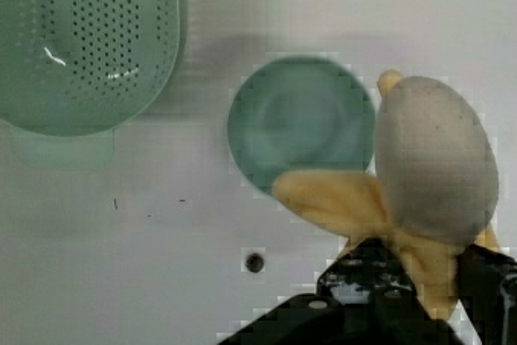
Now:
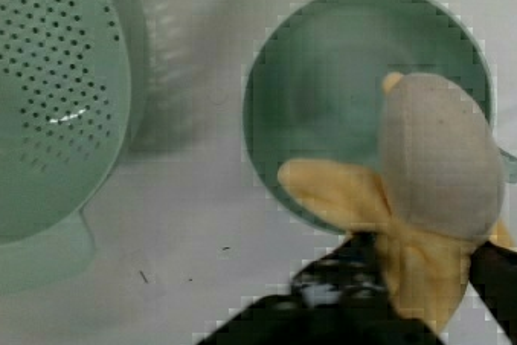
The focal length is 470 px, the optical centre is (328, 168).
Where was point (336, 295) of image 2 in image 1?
on the gripper
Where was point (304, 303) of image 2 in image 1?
on the gripper
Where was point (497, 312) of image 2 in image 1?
on the gripper
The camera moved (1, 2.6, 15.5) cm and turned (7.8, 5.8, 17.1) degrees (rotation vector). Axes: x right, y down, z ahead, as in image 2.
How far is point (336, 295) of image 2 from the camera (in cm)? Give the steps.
Match in image 1: it moves with the camera, so can't triangulate
Depth ≈ 11.3 cm
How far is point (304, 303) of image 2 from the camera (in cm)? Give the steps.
Match in image 1: it moves with the camera, so can't triangulate
Depth ≈ 11.0 cm
